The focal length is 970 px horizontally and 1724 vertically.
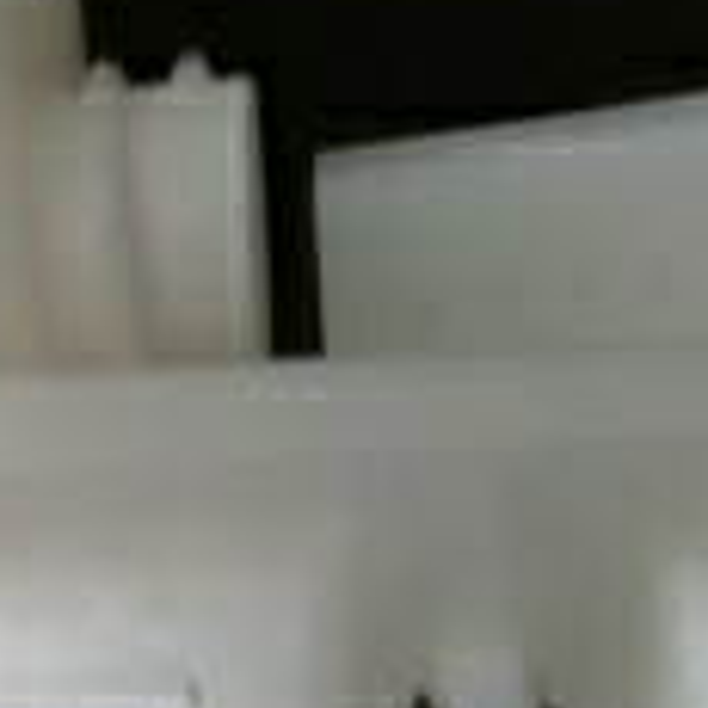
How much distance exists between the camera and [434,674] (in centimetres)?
7.5

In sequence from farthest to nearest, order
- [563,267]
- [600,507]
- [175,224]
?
1. [563,267]
2. [175,224]
3. [600,507]

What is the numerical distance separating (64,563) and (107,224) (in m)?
0.035

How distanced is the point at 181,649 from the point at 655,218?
3.24 inches

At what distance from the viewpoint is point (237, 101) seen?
108 mm

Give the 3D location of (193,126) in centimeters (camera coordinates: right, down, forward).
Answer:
(-1.7, -1.4, 10.6)

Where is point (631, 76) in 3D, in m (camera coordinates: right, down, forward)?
(0.041, -0.023, 0.140)

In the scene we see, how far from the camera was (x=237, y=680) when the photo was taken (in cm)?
7.5

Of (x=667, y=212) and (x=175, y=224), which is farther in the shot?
(x=667, y=212)

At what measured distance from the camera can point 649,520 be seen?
0.072 m

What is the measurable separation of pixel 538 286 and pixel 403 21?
0.031m

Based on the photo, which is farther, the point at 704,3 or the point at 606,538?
the point at 704,3

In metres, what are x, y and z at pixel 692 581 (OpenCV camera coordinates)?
(0.026, 0.010, 0.073)

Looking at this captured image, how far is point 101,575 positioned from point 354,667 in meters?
0.019

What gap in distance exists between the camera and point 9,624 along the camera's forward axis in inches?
2.91

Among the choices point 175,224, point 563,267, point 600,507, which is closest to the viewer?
point 600,507

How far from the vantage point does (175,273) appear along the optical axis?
0.344 feet

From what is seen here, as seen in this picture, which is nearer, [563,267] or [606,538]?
[606,538]

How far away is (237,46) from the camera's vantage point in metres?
0.139

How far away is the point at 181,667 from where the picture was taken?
75mm

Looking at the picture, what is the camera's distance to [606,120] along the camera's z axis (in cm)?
13.4

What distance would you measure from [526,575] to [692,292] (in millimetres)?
71
